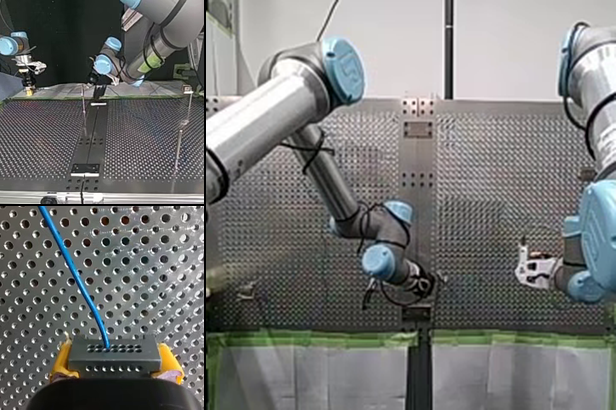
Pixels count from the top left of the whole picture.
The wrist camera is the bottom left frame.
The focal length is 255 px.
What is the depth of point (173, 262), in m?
0.272
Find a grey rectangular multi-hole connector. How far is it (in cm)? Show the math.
Position in the image: (112, 353)
Edges: (69, 355), (160, 355)
Span in the image = 160 - 69 = 91 px
Real span ≈ 4.1 cm
Depth = focal length * real span / span in the image = 255 * 4.1 / 91 = 11.5 cm
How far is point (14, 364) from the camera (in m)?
0.322
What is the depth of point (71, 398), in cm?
7.7
